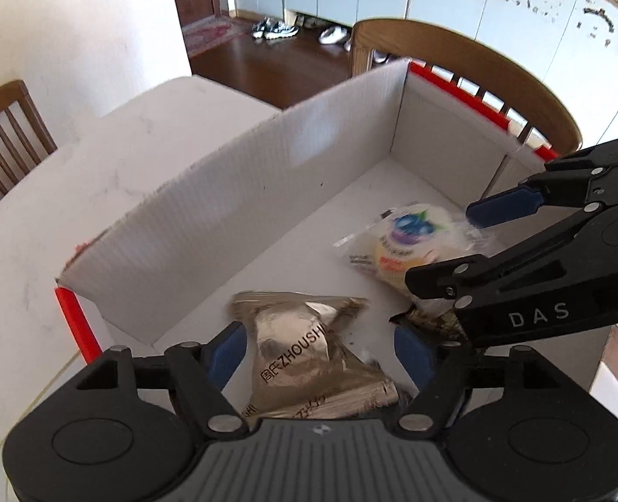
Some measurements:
In three-dimensional space, how far apart are the point at 132,130 and the point at 85,144?
(1) 4cm
(2) 7cm
=> (2)
Determine whether the point at 85,144 is positioned at a distance of less than 60cm from the camera.
(1) Yes
(2) No
=> (1)
which is deeper the point at 436,10 or the point at 84,144
(1) the point at 436,10
(2) the point at 84,144
=> (1)
From where this photo was taken, how far away is the point at 166,163?
(1) 137cm
(2) 31cm
(3) 65cm
(4) 15cm
=> (2)
From the camera's point of view, is the point at 132,130 more than 60cm away?
(1) No
(2) Yes
=> (1)
the depth at the point at 389,275?
(1) 21cm
(2) 37cm
=> (1)
What is the distance between the camera and the point at 503,377?
(1) 36cm
(2) 16cm
(3) 7cm
(4) 3cm
=> (3)
